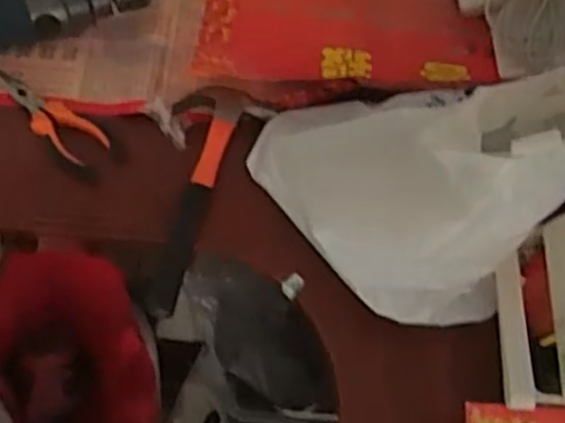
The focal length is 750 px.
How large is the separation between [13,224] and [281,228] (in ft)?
0.83

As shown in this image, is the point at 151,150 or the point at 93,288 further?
the point at 93,288

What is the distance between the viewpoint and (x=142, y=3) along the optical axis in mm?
764

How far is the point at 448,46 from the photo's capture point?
0.81m

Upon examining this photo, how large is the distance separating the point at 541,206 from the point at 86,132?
1.419ft

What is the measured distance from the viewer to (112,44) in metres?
0.77

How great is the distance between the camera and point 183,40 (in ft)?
2.62

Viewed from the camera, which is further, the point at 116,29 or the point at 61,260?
the point at 61,260

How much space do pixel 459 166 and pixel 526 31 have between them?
14.78 inches

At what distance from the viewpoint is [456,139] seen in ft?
1.68

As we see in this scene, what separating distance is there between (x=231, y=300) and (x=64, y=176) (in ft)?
1.52

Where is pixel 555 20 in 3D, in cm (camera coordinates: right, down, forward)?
(28.4, -19.8, 78.0)

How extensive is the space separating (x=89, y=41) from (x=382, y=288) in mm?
399

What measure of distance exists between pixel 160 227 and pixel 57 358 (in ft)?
1.64

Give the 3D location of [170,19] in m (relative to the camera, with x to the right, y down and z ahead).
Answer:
(-0.117, -0.201, 0.788)

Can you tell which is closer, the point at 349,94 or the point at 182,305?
the point at 349,94

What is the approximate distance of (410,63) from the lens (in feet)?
2.68

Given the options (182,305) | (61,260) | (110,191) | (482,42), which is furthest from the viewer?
(182,305)

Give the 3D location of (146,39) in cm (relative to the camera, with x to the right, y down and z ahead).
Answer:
(-13.9, -17.6, 77.1)

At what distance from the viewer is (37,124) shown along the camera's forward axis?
28.58 inches

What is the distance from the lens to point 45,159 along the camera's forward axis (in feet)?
2.39

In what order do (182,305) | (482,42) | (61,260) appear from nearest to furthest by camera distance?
(482,42) → (61,260) → (182,305)

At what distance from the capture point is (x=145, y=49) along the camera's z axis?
0.77 m
